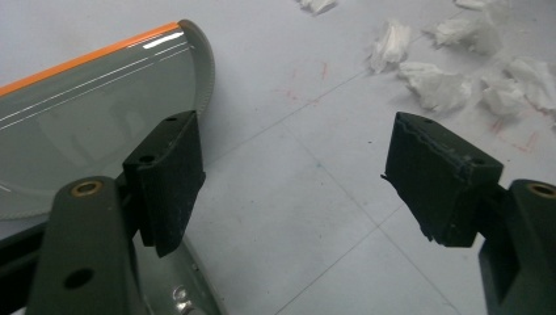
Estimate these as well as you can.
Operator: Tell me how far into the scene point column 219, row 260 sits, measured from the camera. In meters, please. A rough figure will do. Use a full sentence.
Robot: Relative to the camera, point column 219, row 260 sits at a depth of 0.15 metres.
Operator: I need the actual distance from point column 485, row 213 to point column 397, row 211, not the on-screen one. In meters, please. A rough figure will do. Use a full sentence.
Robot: Measured point to point, point column 485, row 213 and point column 397, row 211 are 0.09 metres apart.
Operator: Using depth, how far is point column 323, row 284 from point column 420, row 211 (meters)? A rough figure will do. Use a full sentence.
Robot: Point column 323, row 284 and point column 420, row 211 are 0.07 metres apart.
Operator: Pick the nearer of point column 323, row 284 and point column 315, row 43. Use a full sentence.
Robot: Comparing point column 323, row 284 with point column 315, row 43, the nearer to the camera is point column 323, row 284.
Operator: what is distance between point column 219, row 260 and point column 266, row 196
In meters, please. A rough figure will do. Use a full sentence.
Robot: The real-world distance between point column 219, row 260 and point column 266, row 196 is approximately 0.04 metres.
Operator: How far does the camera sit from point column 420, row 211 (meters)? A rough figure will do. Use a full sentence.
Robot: The picture puts point column 420, row 211 at a depth of 0.09 metres.
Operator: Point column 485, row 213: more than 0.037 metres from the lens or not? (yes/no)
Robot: yes
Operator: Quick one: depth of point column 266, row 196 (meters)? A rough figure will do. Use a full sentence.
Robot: The z-distance from the camera to point column 266, row 196 is 0.17 metres.
